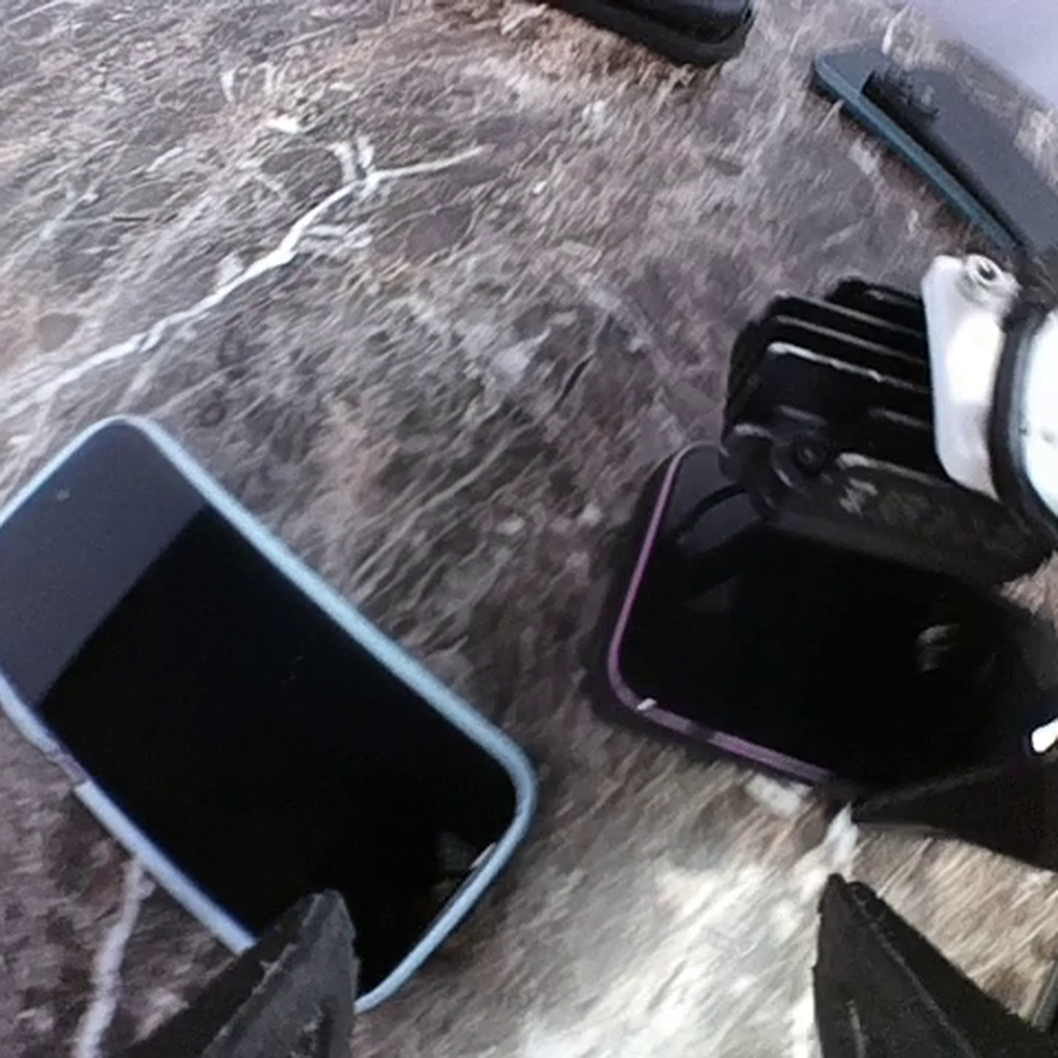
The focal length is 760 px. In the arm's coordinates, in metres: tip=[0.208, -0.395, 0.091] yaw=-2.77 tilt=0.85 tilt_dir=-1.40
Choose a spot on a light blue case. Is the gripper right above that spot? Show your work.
Light blue case: at (457, 710)
Spot straight below the gripper: (515, 895)
Offset right in the image ~ -0.015 m
Offset up in the image ~ 0.042 m
Image right, in the arm's axes = (cos(yaw), sin(yaw)) = (cos(-2.77), sin(-2.77)) = (-0.932, -0.363)
Image up, in the arm's axes = (-sin(yaw), cos(yaw)) = (0.363, -0.932)
Move = offset right * image right + offset up * image up = -0.015 * (-0.932, -0.363) + 0.042 * (0.363, -0.932) = (0.029, -0.034) m
New position = tip + move = (0.208, -0.395) + (0.029, -0.034) = (0.237, -0.429) m
Length of the move = sqrt(0.029**2 + (-0.034)**2) = 0.045 m
Lined up (within 0.02 m)? 0.045 >= 0.02, so no
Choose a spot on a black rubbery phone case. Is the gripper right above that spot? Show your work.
Black rubbery phone case: at (691, 31)
Spot straight below the gripper: (515, 895)
Offset right in the image ~ 0.069 m
Offset up in the image ~ 0.332 m
Image right, in the arm's axes = (cos(yaw), sin(yaw)) = (cos(-2.77), sin(-2.77)) = (-0.932, -0.363)
Image up, in the arm's axes = (-sin(yaw), cos(yaw)) = (0.363, -0.932)
Move = offset right * image right + offset up * image up = 0.069 * (-0.932, -0.363) + 0.332 * (0.363, -0.932) = (0.056, -0.334) m
New position = tip + move = (0.208, -0.395) + (0.056, -0.334) = (0.264, -0.729) m
Length of the move = sqrt(0.056**2 + (-0.334)**2) = 0.339 m
Lined up (within 0.02 m)? 0.339 >= 0.02, so no
